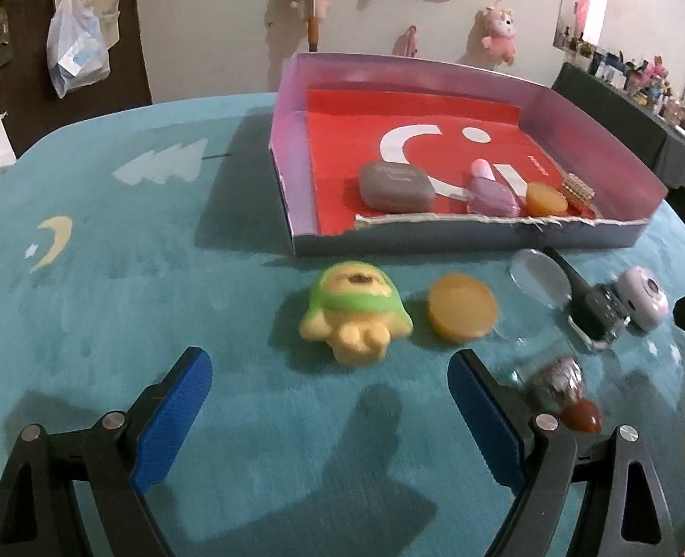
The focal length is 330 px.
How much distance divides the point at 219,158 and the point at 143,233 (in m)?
0.100

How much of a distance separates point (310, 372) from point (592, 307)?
0.532 feet

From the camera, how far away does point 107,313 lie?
149 mm

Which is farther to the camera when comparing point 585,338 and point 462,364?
point 585,338

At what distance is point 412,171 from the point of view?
21.1cm

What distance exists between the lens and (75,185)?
228mm

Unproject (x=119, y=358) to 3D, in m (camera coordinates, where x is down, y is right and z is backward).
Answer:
(0.042, -0.112, -0.134)

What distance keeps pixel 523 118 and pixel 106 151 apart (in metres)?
0.499

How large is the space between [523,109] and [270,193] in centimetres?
33.6

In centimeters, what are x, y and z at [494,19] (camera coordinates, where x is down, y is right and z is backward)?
(-97.0, 59.9, -85.7)

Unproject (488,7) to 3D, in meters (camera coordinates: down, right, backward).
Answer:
(-1.045, 0.593, -0.862)

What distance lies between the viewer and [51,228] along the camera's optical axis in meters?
0.190

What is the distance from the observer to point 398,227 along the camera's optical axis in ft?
0.516

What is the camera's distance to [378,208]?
20.2 cm

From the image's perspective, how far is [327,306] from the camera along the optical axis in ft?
0.432

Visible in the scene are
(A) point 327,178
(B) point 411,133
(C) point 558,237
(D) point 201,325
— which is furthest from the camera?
(B) point 411,133

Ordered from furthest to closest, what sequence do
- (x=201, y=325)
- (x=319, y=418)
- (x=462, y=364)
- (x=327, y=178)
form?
(x=327, y=178) > (x=201, y=325) > (x=319, y=418) > (x=462, y=364)

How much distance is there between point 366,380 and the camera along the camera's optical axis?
142mm

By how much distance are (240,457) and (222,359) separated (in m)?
0.047

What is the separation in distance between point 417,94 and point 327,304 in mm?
282

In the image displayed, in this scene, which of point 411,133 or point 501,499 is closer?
point 501,499

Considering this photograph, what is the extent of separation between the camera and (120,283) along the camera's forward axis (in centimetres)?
16.4

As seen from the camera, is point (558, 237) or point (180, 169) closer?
point (558, 237)
